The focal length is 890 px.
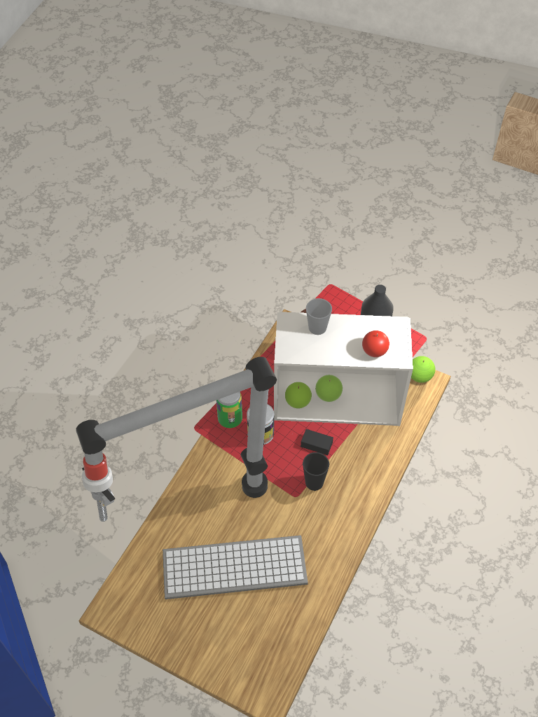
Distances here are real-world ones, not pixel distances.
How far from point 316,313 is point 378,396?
0.361 meters

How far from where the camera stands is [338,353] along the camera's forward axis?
2311mm

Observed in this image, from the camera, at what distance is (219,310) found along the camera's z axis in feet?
12.246

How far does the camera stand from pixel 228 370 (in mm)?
3550

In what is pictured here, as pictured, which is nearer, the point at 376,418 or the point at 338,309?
the point at 376,418

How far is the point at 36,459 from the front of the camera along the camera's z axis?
331.2 cm

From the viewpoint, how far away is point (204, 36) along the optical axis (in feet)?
15.971

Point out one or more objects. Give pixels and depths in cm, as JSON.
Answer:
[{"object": "jar", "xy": [230, 410], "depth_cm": 242.3}, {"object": "box", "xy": [316, 442], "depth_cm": 244.0}]

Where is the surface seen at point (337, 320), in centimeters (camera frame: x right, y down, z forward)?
(18.3, -10.2, 237.6)

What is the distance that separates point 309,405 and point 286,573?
1.688 feet

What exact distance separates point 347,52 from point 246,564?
3372 mm

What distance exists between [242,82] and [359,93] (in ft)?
2.006

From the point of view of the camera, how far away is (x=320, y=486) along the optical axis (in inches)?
93.34

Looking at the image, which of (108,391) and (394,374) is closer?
(394,374)

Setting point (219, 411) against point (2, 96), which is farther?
point (2, 96)

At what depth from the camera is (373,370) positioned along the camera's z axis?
2.585 metres

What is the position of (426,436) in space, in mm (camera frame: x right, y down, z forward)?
(597, 296, 3370)

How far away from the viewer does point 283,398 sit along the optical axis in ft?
8.366
